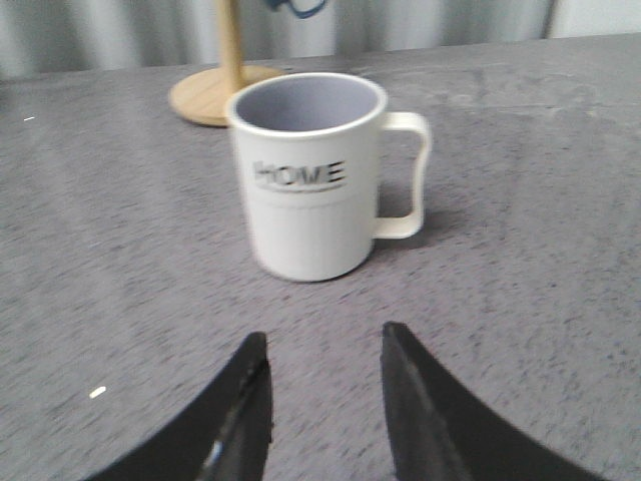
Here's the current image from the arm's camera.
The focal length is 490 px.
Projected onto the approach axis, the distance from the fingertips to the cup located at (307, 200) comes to 14.7 cm.
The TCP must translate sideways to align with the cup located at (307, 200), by 0.9 cm to the left.
